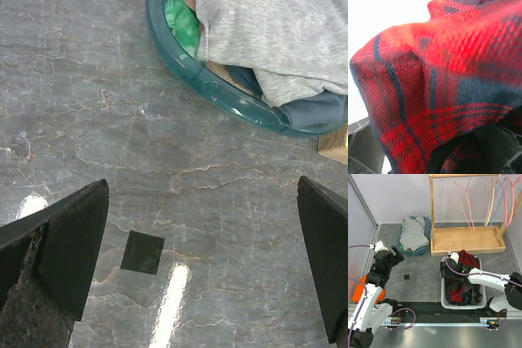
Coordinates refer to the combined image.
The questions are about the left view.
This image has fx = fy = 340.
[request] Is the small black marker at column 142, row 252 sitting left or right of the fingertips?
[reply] From what I can see, left.
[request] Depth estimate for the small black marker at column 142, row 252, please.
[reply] About 33.8 cm from the camera.
